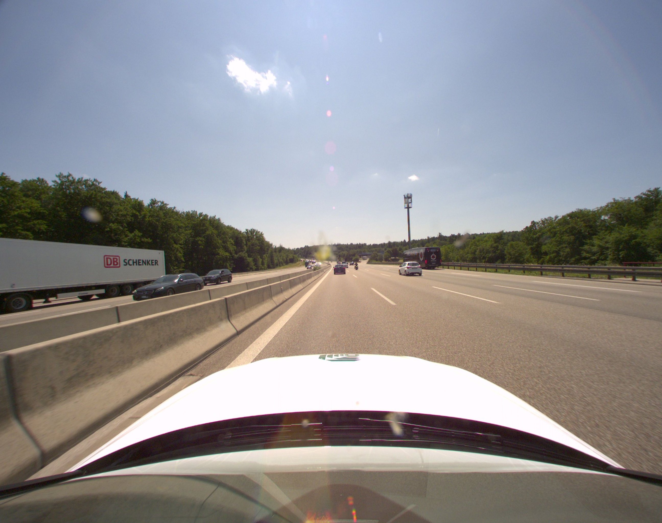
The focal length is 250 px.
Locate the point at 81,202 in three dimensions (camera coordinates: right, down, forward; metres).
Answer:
(-51.80, -11.58, 50.50)

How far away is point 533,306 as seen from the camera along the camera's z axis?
8.48m

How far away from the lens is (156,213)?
61.8m

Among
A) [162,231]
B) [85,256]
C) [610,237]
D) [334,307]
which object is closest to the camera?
[334,307]

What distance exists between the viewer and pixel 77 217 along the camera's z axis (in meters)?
49.6

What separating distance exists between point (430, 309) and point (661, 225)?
112359 millimetres

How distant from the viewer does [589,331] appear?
212 inches

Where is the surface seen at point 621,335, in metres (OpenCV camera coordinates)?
(5.80, 1.52, 5.03)

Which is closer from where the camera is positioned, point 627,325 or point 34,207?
point 627,325

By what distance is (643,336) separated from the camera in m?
4.94

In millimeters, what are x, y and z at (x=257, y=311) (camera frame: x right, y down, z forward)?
(-2240, 1456, 7051)

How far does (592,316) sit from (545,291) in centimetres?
629

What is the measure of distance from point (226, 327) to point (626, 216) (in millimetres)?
122782

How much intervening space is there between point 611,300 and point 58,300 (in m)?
28.4

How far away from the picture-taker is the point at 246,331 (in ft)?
18.8

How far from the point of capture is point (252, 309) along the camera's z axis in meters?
6.82

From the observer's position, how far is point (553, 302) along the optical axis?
903cm

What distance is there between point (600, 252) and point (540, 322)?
107 meters

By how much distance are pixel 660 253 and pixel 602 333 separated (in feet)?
319

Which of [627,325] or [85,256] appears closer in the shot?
[627,325]

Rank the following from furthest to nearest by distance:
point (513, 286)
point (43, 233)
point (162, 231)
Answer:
point (162, 231), point (43, 233), point (513, 286)

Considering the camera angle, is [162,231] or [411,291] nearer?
[411,291]

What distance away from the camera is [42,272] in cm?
1471
